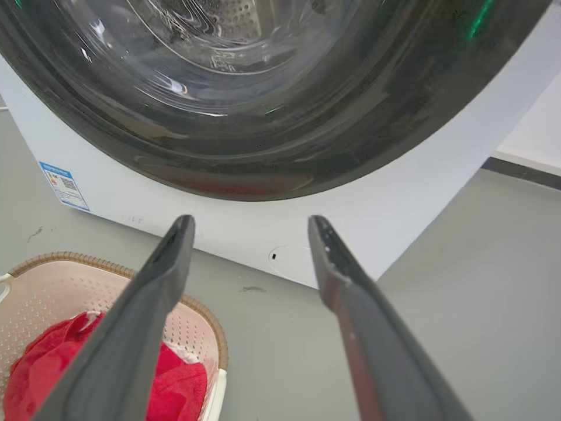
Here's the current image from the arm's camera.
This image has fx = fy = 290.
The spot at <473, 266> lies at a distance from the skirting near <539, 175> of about 0.48 metres.
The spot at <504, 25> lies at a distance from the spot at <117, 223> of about 0.65 metres.
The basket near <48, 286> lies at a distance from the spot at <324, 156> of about 0.42 metres.
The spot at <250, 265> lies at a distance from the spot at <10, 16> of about 0.48 metres.
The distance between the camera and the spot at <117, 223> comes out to 0.59 metres.
